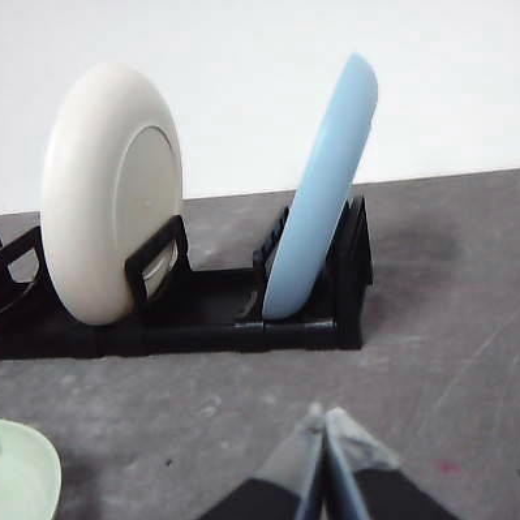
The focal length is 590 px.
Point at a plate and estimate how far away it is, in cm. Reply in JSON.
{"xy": [111, 189], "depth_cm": 38.2}
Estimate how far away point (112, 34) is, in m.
0.718
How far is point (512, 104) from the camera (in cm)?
68.7
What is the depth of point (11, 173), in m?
0.831
